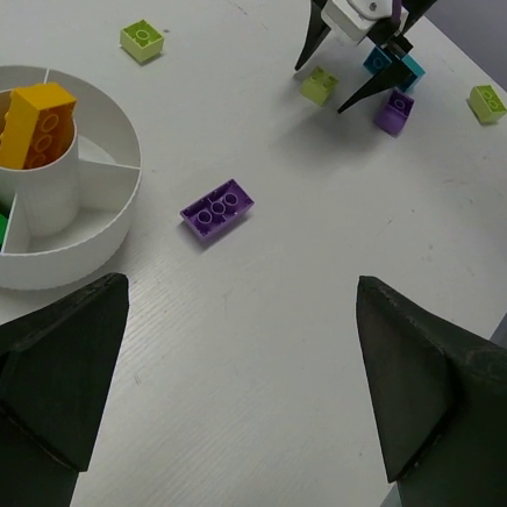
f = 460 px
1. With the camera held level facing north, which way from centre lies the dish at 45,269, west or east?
west
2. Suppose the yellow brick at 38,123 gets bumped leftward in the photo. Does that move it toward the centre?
no
